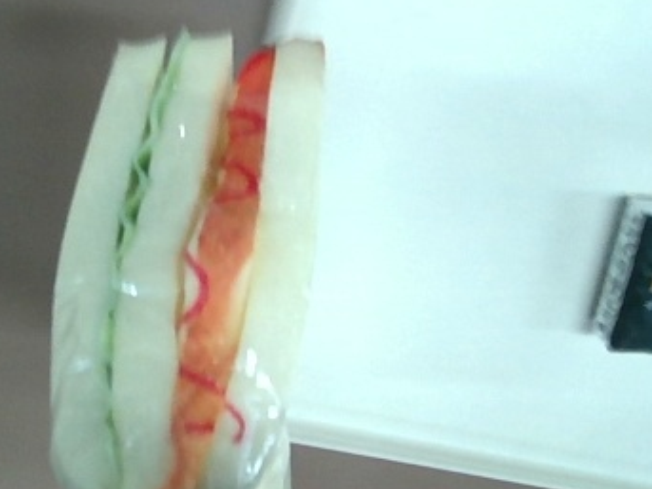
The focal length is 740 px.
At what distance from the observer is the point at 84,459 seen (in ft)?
0.378

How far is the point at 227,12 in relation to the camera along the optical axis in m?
0.313

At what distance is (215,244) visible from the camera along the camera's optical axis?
124mm

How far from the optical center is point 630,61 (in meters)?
0.344

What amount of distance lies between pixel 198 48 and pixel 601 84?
0.258 metres

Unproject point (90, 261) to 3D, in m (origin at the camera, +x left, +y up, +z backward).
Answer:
(0.040, -0.003, -0.123)

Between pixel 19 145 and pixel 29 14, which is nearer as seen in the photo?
pixel 29 14

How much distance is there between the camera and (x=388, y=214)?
35.9 centimetres

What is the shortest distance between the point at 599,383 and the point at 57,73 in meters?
0.319

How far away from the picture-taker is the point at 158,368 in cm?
11.7

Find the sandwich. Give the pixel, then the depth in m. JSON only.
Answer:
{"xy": [187, 343], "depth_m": 0.118}

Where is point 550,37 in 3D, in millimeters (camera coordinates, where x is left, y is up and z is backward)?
(-100, 93, -335)

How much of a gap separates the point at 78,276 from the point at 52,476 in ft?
1.053

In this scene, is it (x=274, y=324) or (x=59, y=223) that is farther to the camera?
(x=59, y=223)

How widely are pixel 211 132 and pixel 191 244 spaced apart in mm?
23

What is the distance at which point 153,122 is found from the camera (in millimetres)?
133

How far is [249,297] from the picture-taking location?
12.3 cm

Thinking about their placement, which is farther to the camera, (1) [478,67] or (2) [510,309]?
(2) [510,309]
